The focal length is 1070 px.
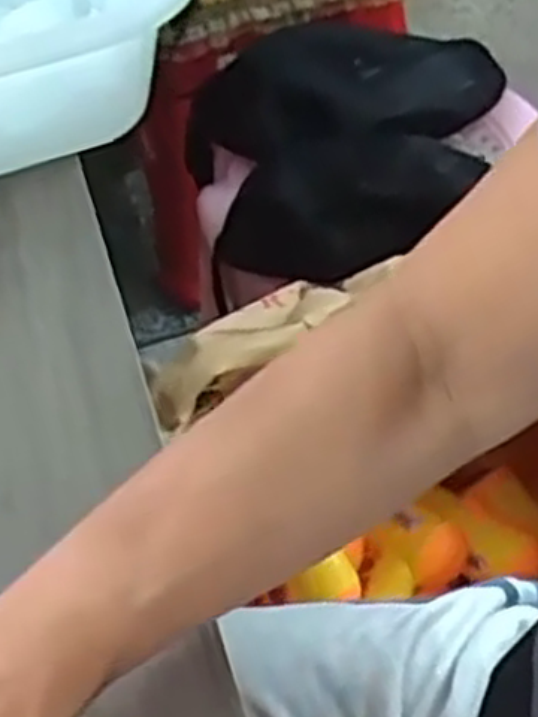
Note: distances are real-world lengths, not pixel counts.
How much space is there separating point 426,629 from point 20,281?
0.255m

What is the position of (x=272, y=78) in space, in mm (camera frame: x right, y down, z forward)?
(4, -239, 932)

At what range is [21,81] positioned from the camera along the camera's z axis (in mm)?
459

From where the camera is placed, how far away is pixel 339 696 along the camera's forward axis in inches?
19.57

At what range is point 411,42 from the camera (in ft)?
3.160

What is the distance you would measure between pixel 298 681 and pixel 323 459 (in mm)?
201

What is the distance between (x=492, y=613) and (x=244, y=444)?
23.7 cm

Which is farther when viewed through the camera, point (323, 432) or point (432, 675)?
point (432, 675)

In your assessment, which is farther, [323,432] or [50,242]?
[50,242]

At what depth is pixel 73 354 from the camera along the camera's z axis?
0.471 meters

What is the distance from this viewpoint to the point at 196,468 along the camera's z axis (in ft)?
1.124

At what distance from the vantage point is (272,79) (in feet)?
3.060

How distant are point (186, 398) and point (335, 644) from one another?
0.214m

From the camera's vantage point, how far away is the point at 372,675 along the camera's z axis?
0.499m

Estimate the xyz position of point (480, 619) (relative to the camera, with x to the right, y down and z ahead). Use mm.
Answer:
(105, 129, 521)

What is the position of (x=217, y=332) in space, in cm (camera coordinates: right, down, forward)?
(-3.3, -1.6, 68.9)

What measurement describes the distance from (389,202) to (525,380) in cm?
50.1

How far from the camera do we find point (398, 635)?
51.6cm

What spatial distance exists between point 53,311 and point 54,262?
2.8 cm

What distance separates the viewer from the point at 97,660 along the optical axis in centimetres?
31.4
